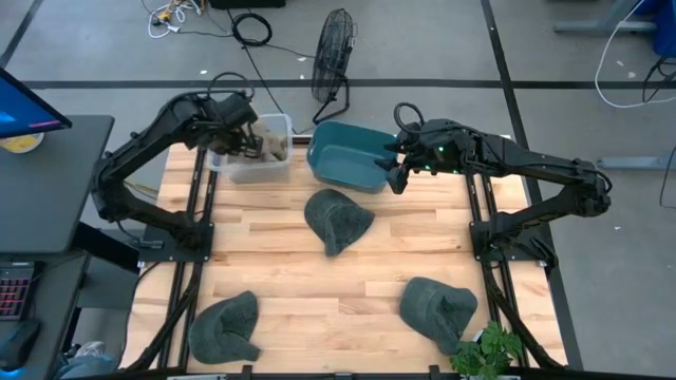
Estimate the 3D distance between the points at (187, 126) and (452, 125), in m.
0.477
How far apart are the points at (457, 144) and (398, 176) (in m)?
0.134
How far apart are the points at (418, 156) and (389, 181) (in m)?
0.079
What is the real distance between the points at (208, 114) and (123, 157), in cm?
17.2
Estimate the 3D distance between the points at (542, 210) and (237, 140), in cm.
73.4
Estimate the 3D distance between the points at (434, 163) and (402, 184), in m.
0.077
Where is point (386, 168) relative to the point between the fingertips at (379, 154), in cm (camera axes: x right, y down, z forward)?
1.0, 3.5, -3.5
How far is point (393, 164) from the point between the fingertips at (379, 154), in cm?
8.5
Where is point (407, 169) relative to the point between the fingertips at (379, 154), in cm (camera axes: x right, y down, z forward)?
4.9, 4.0, -8.1
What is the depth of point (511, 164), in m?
0.615
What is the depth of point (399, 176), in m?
0.693
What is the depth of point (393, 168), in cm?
70.5
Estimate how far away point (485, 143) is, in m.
0.633
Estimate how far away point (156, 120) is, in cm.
61.8
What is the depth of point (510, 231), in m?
0.882
